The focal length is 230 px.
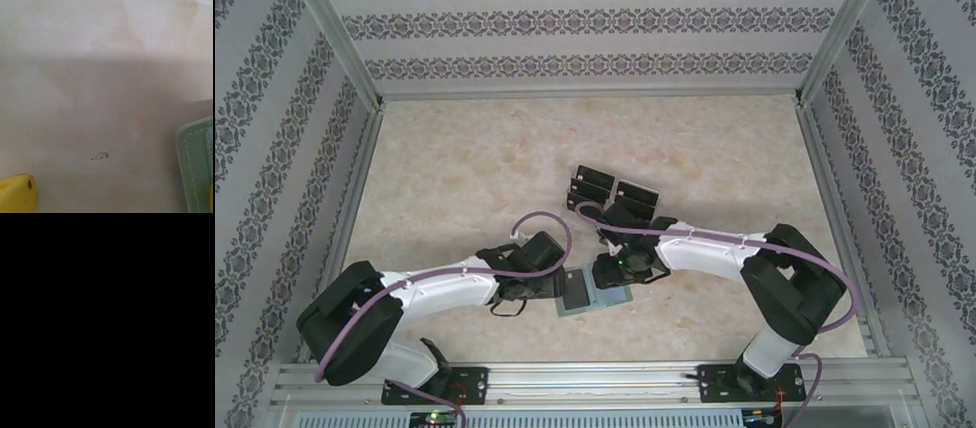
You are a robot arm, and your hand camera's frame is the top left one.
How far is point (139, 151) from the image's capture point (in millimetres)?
101

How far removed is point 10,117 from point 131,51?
0.056 meters

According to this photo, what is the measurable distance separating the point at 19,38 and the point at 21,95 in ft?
0.073

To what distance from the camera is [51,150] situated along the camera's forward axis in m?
0.098

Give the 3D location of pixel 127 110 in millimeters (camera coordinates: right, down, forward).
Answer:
(9, 1, 99)

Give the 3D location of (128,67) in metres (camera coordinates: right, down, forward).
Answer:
(0.009, -0.016, 0.097)

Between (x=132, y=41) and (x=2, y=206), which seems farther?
(x=132, y=41)

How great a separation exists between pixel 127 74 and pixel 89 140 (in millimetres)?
32

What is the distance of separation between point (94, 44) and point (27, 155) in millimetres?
53

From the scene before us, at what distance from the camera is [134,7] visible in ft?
0.310

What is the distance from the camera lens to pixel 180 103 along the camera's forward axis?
0.328 ft

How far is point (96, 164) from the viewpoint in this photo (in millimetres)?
100

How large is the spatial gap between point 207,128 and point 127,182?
41 millimetres

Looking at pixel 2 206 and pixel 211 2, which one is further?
pixel 211 2

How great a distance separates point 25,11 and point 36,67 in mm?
22

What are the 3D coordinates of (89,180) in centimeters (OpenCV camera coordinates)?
(-0.7, 3.2, 10.1)

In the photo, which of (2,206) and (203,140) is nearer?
(2,206)

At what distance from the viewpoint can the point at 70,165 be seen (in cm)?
10.0

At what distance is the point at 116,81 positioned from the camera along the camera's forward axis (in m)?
0.097

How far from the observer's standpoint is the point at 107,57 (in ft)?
0.315

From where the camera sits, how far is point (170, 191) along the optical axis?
104mm
